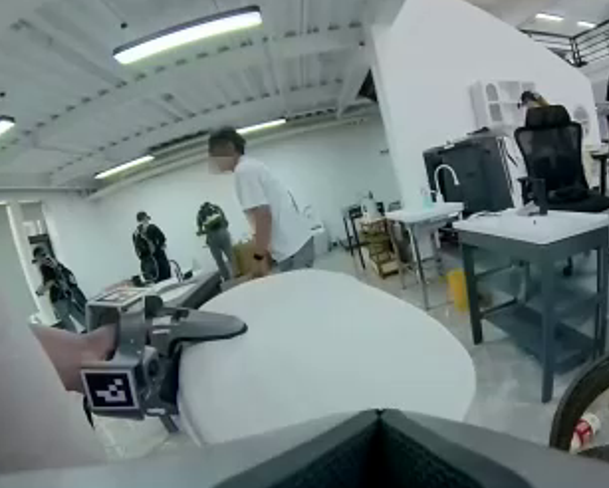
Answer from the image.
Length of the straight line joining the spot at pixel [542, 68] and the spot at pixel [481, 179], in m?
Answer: 3.051 metres.
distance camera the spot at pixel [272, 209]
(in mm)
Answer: 1803 millimetres.
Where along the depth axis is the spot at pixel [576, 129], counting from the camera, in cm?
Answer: 154.1 centimetres.
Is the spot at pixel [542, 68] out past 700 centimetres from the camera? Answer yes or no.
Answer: No.
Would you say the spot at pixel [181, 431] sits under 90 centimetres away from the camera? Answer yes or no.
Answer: No.
